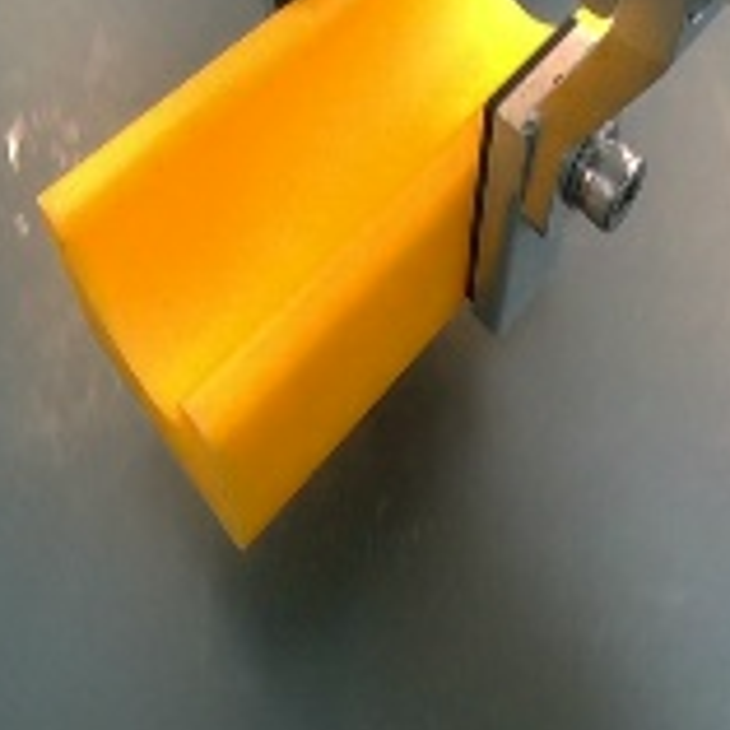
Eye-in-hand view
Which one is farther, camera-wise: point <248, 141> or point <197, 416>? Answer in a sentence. It would be point <248, 141>.
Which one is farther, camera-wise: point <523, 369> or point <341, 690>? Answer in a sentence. It would be point <523, 369>.
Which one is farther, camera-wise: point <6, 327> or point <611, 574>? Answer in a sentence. It would be point <6, 327>.
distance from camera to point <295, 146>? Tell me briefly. Depth: 12.2 cm.
